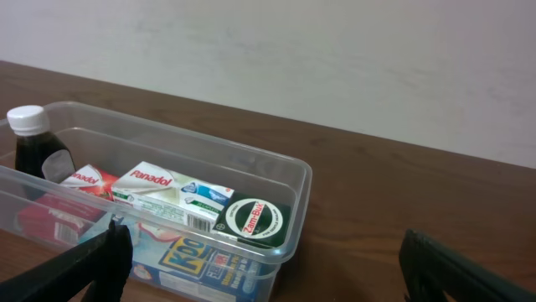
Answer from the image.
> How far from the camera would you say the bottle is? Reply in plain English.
Along the camera's viewing axis, the bottle is 28.3cm out.
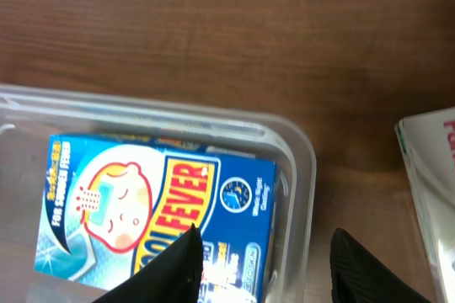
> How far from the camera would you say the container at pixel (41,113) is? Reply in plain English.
Along the camera's viewing axis, the container at pixel (41,113) is 24.5cm out.
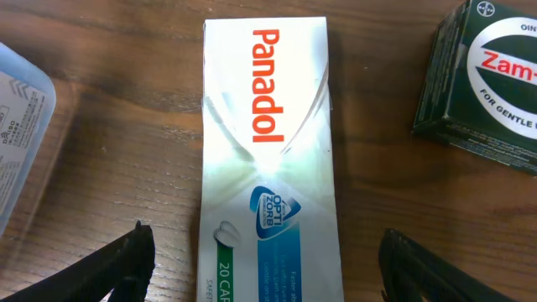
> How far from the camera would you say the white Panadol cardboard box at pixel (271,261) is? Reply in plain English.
Along the camera's viewing axis, the white Panadol cardboard box is 9.1cm out.
